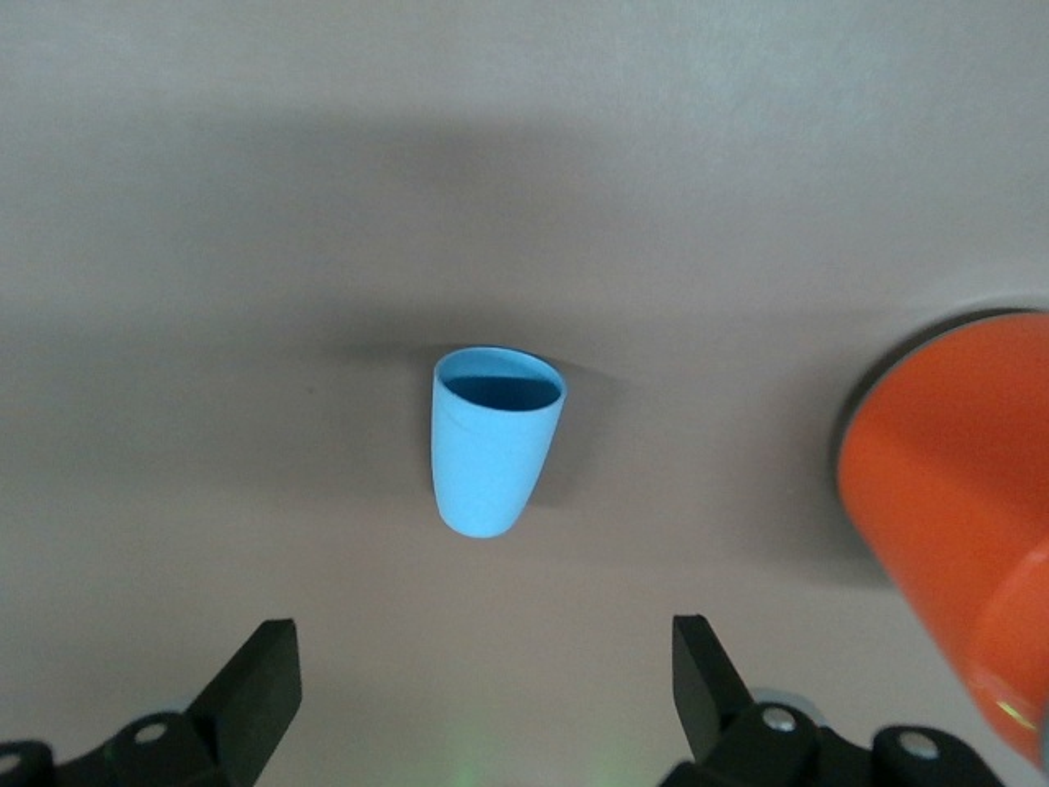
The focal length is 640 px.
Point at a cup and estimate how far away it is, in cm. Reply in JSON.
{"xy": [489, 451], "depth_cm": 36.1}
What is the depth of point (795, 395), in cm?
39.5
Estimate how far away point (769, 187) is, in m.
0.34
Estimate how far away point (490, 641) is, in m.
0.51
